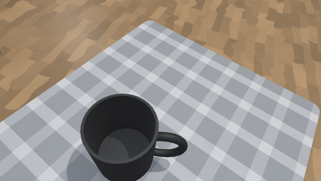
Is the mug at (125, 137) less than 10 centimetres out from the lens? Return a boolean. False
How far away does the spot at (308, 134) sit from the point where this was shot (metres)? Roughly 0.305 metres.
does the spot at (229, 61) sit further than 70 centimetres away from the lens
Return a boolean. False
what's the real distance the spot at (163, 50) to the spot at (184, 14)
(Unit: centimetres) Roughly 14.9 centimetres.
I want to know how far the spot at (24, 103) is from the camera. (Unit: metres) Roughly 0.294 metres.
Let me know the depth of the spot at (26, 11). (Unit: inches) Roughly 17.0 inches.
